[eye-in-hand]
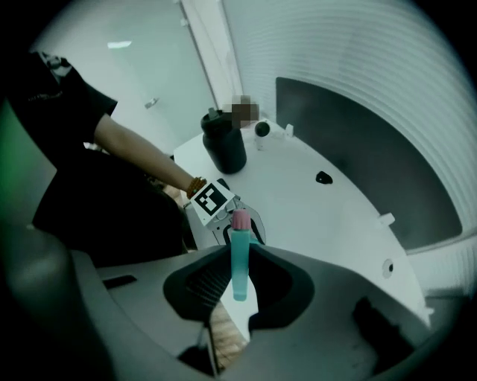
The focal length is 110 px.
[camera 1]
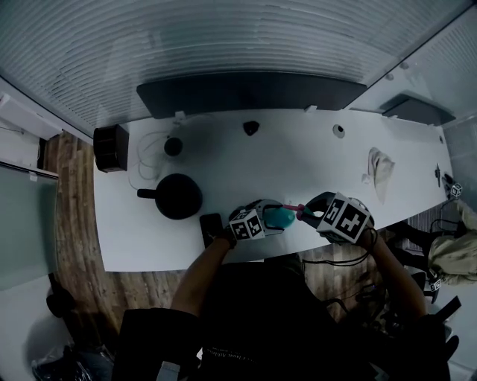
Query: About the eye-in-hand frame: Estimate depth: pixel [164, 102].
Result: About 1109 millimetres.
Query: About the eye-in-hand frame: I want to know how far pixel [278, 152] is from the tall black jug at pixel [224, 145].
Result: About 243 millimetres.
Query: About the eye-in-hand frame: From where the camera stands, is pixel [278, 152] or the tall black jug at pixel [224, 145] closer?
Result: The tall black jug at pixel [224, 145].
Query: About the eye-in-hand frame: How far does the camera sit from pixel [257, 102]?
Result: About 595 millimetres.
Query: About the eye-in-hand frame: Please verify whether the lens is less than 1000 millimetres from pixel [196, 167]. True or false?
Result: True.
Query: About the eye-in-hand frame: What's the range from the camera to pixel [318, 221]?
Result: About 294 millimetres.
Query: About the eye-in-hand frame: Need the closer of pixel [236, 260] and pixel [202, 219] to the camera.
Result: Pixel [236, 260].
